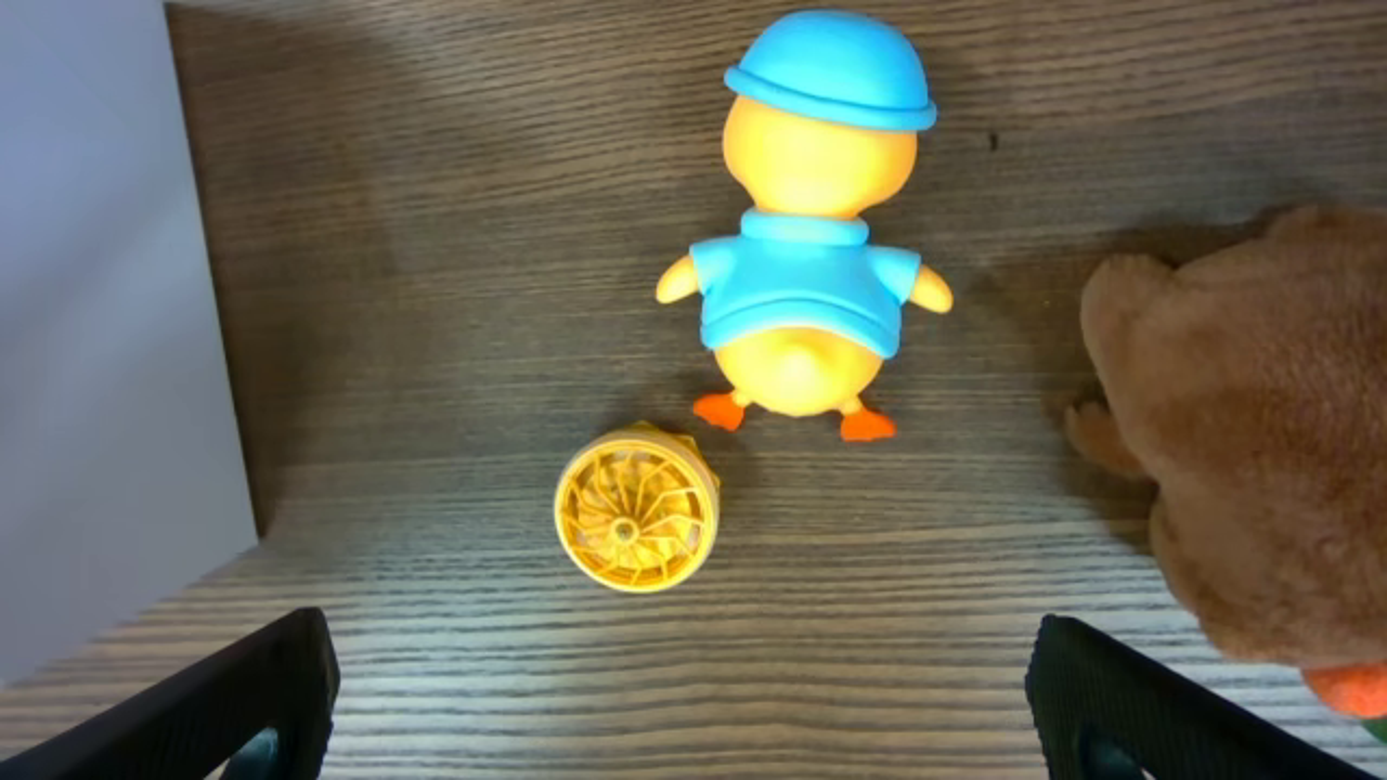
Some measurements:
Question: In this gripper camera view, is the yellow ribbed disc too wide to fit between fingers that open to 3 centimeters? (yes/no)
Answer: Yes.

Question: Relative to the yellow ribbed disc near (636, 514), how far left/right, up/down and forward/back is the brown plush toy near (1255, 434), using the camera's directions? Report lengths in centimeters. A rough figure will do.
Answer: right by 14, up by 3, back by 7

Question: Judging by the image, which way, down or up, should the brown plush toy go to reach the yellow duck?
Answer: up

Question: The yellow duck stays put; if you carried the brown plush toy there, would you move it right or left across the image?
Answer: left

